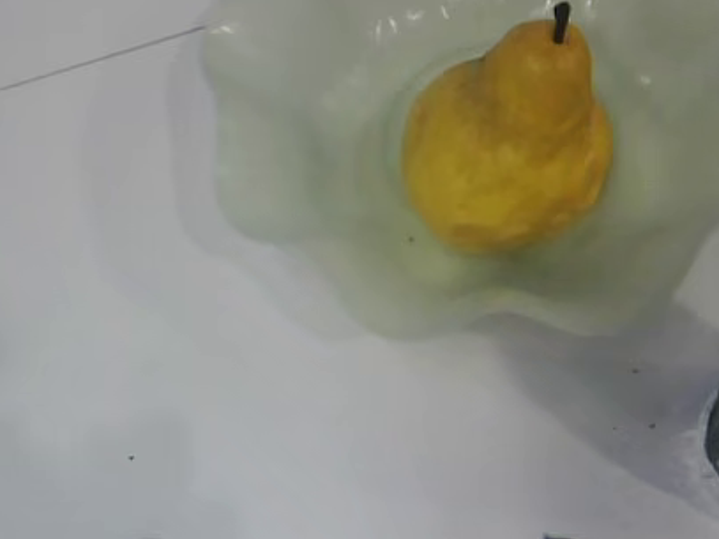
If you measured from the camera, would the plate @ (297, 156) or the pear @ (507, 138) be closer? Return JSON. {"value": "pear"}
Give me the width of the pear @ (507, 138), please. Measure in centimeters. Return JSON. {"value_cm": 7.1}
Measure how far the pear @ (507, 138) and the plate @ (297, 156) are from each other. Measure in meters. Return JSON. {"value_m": 0.096}
